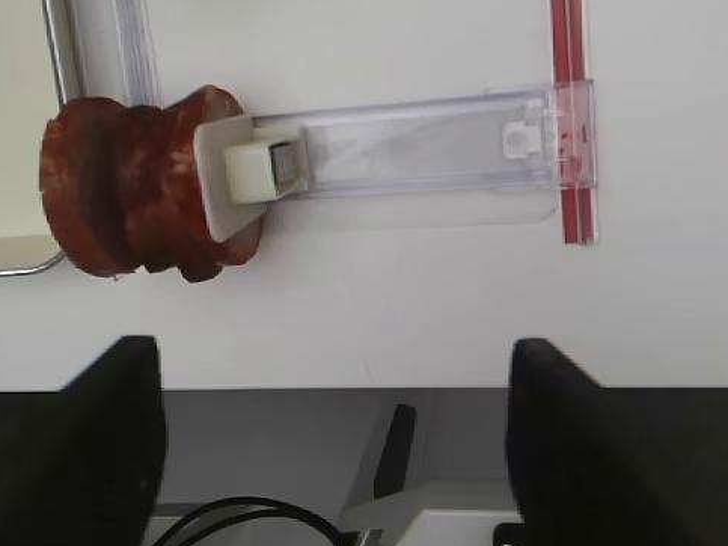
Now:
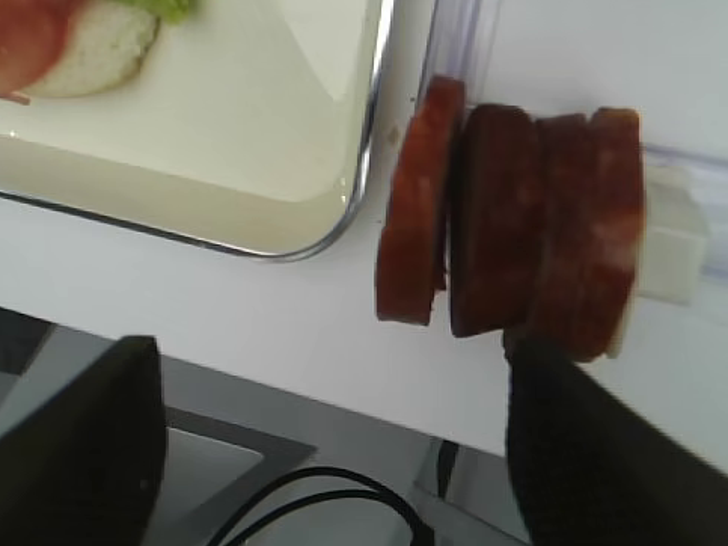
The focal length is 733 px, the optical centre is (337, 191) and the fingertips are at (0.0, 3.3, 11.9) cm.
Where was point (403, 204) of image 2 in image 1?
[51, 177]
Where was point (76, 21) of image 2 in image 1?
out of view
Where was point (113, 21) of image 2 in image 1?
out of view
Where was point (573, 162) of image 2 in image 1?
[165, 124]
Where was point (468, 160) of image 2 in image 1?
[112, 145]
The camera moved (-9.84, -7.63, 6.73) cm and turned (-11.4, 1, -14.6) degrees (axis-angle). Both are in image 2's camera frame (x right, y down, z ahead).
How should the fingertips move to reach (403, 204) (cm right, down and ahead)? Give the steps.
Match in image 1: (51, 177)
Lens distortion: small
With the camera's turn undone = (51, 177) rotated by (11.4, -1, 14.6) degrees = (58, -48)
Shift in x = 58 − 403 = -345 px
Pixels from centre = 58 − 337 = -279 px
Depth = (focal length × move right − pixels from centre × move ahead) ÷ shift = (733 × (-9.84) − (-279) × 6.73) ÷ (-345) = (-7212.72 − (-1877.67)) ÷ (-345) = -5335.05 ÷ (-345) = 15.5 cm
Right of the camera = (x − centre x) × depth ÷ focal length = (403 − 337) × 15.5 ÷ 733 = 1.4 cm
Down from the camera = (y − centre y) × depth ÷ focal length = (204 − 191) × 15.5 ÷ 733 = 0.3 cm
Offset = (right, down, depth) − fingertips = (1.4, 0.3, 15.5) − (0.0, 3.3, 11.9) = (1.4, -3.0, 3.6) cm
Between the fingers? no
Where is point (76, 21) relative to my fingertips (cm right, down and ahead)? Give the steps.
Match in image 1: out of view, so can't triangulate
Estimated depth ≈ 21.5 cm
Right of the camera = (x − centre x) × depth ÷ focal length = (76 − 337) × 21.5 ÷ 733 = -7.7 cm
Down from the camera = (y − centre y) × depth ÷ focal length = (21 − 191) × 21.5 ÷ 733 = -5.0 cm
Offset = (right, down, depth) − fingertips = (-7.7, -5.0, 21.5) − (0.0, 3.3, 11.9) = (-7.7, -8.3, 9.6) cm
Between the fingers? no
